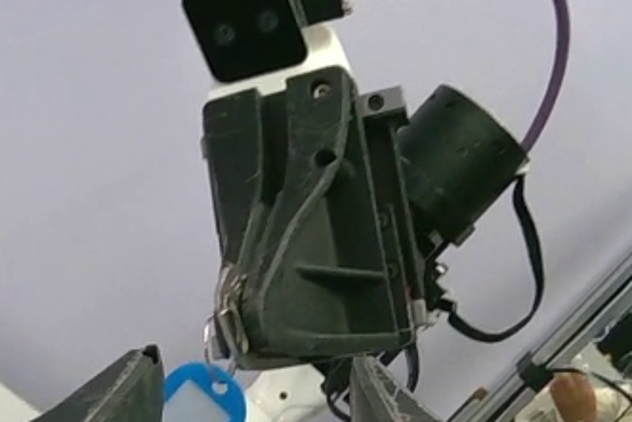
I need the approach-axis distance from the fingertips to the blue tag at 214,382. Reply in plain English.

Counting only the direction the gripper points, the blue tag at 214,382 is ahead of the jaw tips by 1.3 cm.

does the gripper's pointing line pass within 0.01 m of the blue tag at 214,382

No

